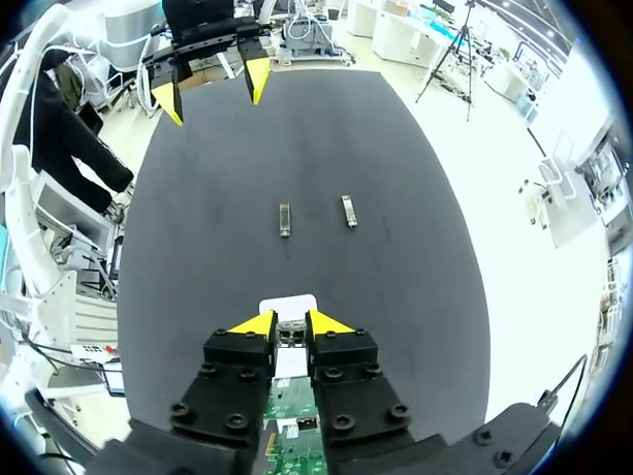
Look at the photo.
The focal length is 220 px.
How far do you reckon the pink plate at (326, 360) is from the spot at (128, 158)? no pink plate in view
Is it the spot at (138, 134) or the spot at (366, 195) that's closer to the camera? the spot at (366, 195)
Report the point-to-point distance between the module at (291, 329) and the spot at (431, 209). roughly 34.2 centimetres
